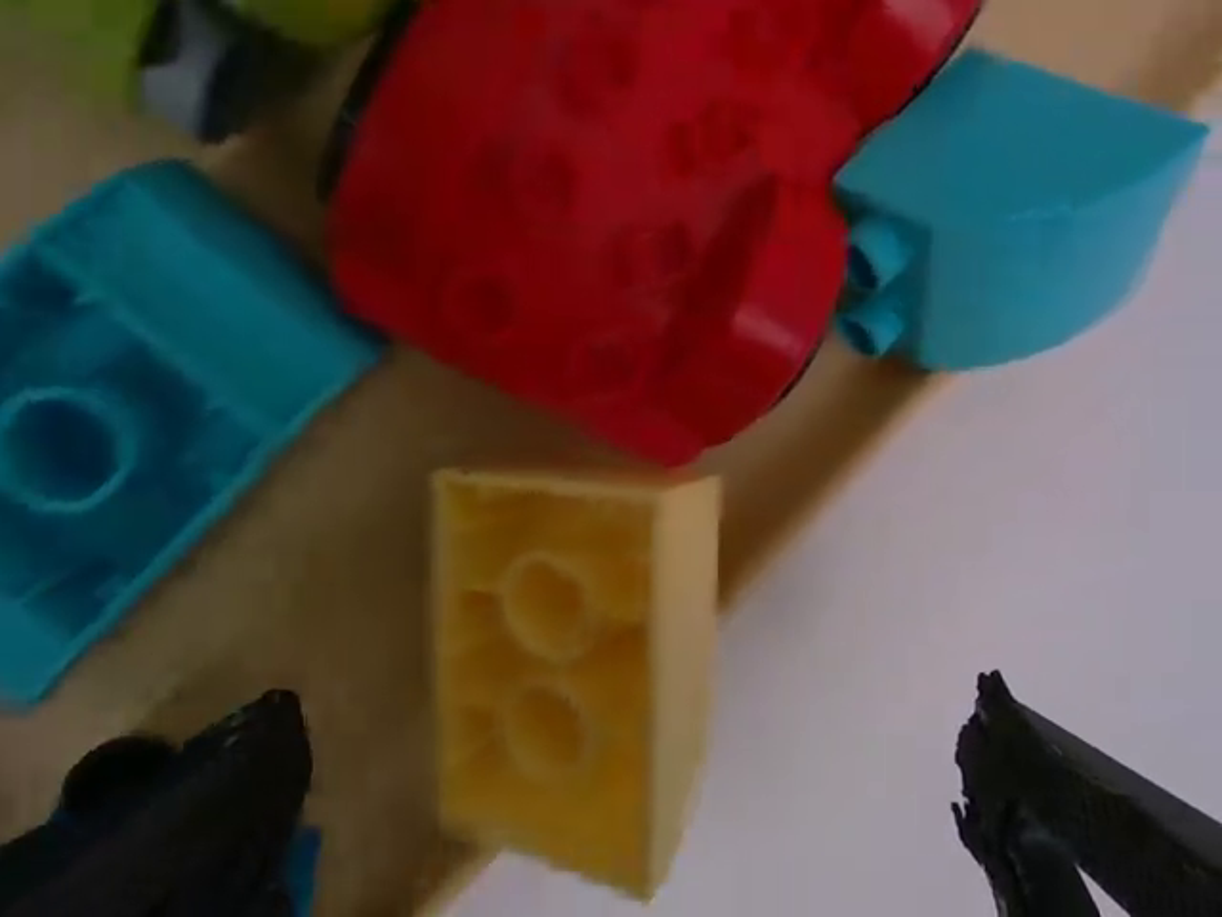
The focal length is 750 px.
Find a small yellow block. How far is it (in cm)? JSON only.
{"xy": [556, 677], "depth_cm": 8.9}
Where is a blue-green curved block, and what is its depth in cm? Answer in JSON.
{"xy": [1051, 213], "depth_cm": 8.9}
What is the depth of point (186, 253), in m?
0.080
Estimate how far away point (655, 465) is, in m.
0.100
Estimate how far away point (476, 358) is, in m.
0.089
